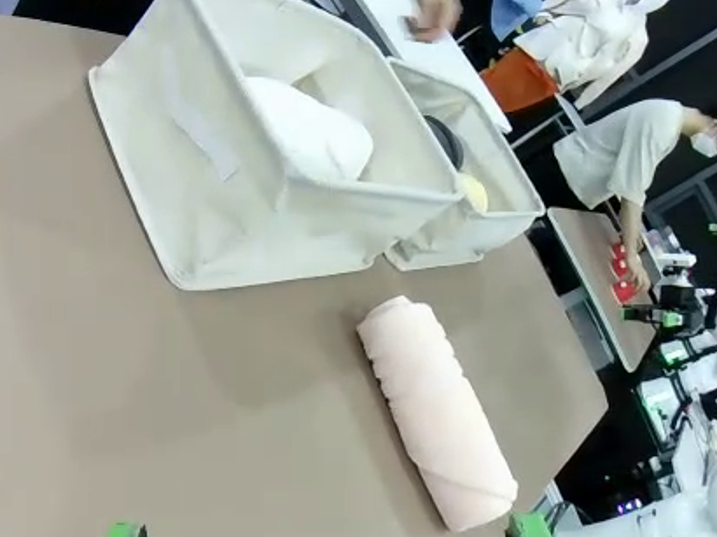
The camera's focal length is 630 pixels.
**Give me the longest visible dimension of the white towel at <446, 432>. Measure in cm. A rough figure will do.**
21

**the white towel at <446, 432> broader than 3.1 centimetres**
yes

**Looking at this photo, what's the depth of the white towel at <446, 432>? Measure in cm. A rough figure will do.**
53

